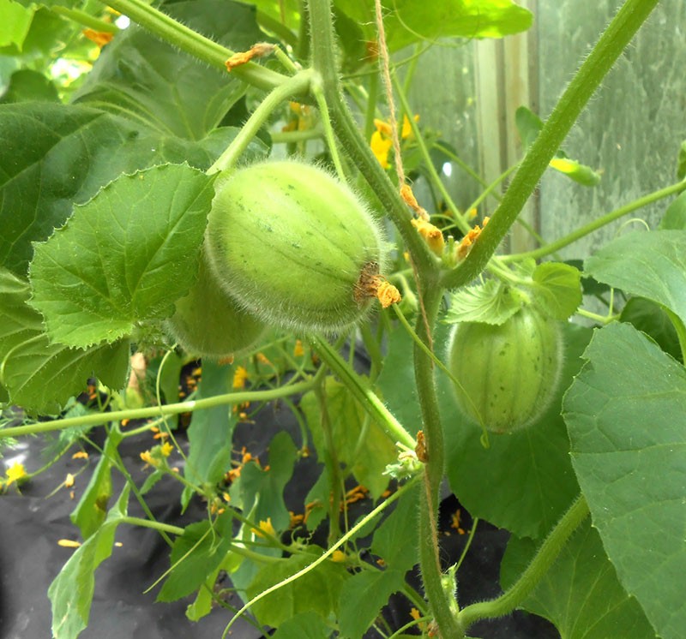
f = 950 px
Input: What's the z-distance of the green leaf at x=515, y=462 from the camera? Answer in a sentence.
Output: In camera coordinates, the green leaf at x=515, y=462 has a depth of 51.3 cm.
Input: Range to the large green leaf at x=123, y=255? Answer in a sentence.
Output: Seen from the camera, the large green leaf at x=123, y=255 lies at a depth of 34.7 cm.
Input: The small green melon at x=293, y=245 or the thick main stem at x=432, y=470: which one is farther away from the camera? Answer in a sentence.
Output: Seen from the camera, of the small green melon at x=293, y=245 and the thick main stem at x=432, y=470 the further one is the thick main stem.
Input: How far does the camera sit from the green vine stem at x=531, y=570? Answer in a sentence.
Output: The green vine stem at x=531, y=570 sits 43.0 cm from the camera.
